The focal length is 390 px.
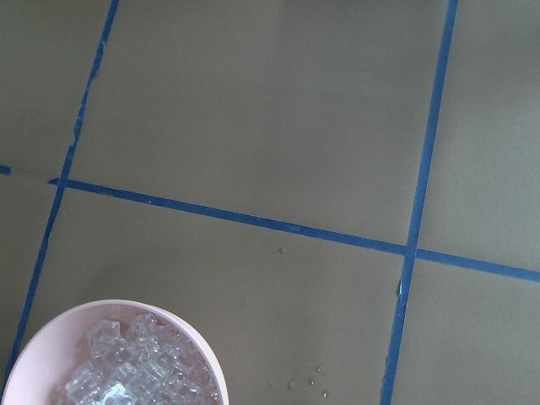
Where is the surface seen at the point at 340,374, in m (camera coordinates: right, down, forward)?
(0.070, 0.175, 0.394)

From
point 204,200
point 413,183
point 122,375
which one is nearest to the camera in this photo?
point 122,375

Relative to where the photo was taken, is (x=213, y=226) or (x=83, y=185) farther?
(x=83, y=185)

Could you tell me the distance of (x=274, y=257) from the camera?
0.420 meters

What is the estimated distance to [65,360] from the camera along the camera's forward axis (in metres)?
0.388

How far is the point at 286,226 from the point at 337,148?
10.2 centimetres

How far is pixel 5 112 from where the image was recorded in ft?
1.607

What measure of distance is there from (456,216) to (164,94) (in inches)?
13.99

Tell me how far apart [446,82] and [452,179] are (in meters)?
0.107

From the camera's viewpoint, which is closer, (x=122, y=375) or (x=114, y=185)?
(x=122, y=375)

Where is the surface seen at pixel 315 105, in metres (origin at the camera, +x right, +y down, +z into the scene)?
(0.051, -0.108, 0.439)

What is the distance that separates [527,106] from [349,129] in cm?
18.5

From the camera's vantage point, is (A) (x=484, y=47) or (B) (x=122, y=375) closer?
(B) (x=122, y=375)

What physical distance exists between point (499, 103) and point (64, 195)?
0.499 metres

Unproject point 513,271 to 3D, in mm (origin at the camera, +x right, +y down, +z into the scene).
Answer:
(241, 70, 387)

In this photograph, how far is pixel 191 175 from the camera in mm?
446

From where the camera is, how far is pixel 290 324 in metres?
0.407

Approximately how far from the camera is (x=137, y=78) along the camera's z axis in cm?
47.3

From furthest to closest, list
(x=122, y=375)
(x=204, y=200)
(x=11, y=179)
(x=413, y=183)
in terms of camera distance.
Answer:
(x=11, y=179) → (x=204, y=200) → (x=413, y=183) → (x=122, y=375)

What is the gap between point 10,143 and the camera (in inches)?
19.00

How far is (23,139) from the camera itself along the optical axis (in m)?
0.481

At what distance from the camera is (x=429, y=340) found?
0.388m

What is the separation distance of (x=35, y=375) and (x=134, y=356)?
0.088m
